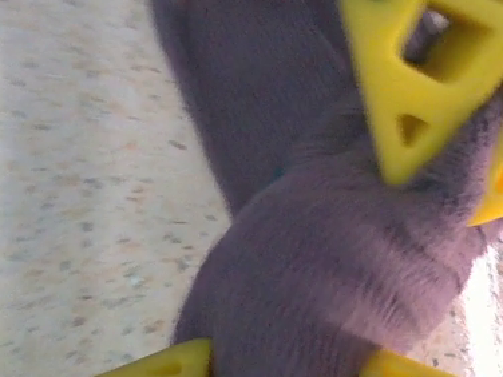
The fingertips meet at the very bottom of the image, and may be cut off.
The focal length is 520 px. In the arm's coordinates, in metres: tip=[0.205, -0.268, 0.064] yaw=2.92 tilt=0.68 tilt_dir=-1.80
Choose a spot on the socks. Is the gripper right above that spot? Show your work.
Socks: pixel (298, 252)
Where the gripper would land: (279, 375)
Offset right in the image ≈ 0.004 m
Offset up in the image ≈ 0.020 m
Image right, in the arm's axes = (cos(yaw), sin(yaw)) = (cos(2.92), sin(2.92)) = (-0.976, 0.220)
Image up, in the arm's axes = (-sin(yaw), cos(yaw)) = (-0.220, -0.976)
Move = offset right × image right + offset up × image up = 0.004 × (-0.976, 0.220) + 0.020 × (-0.220, -0.976) = (-0.008, -0.019) m
Goal = tip + move = (0.205, -0.268) + (-0.008, -0.019) = (0.197, -0.287) m
Distance to move = √((-0.008)² + (-0.019)²) = 0.021 m
Lined up (within 0.02 m)? 0.021 ≥ 0.02, so no
